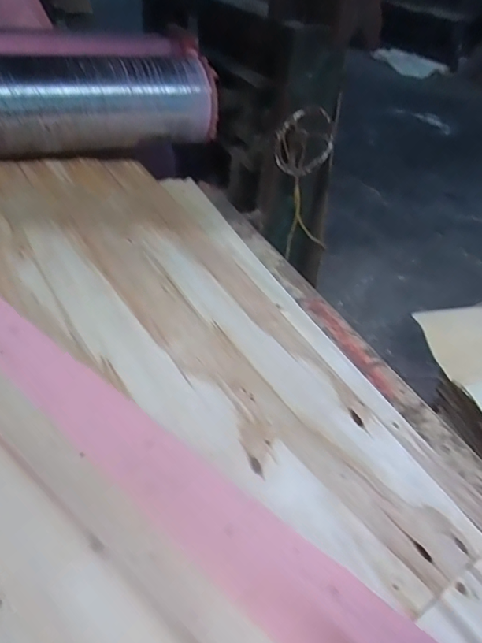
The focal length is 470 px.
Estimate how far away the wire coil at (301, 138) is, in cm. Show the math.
Opposite edges: (300, 108), (300, 178)
Real size ≈ 17.1 cm
Size in the image = 178 - 108 = 70 px
Depth = focal length * real size / size in the image = 470 * 17.1 / 70 = 114.8 cm
